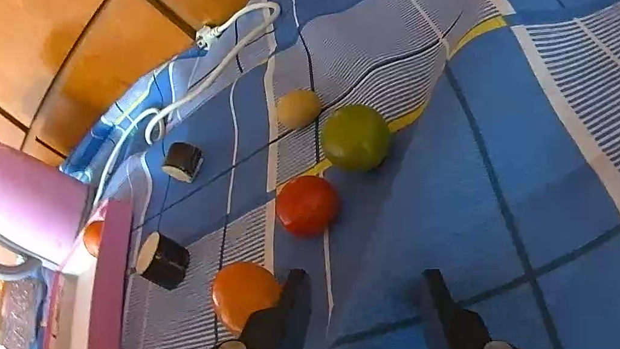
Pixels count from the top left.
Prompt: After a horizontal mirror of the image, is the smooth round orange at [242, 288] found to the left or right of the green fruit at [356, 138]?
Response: right

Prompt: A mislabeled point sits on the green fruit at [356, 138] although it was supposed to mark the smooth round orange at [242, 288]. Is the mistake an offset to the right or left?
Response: right

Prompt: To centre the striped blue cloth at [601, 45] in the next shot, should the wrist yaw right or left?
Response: right

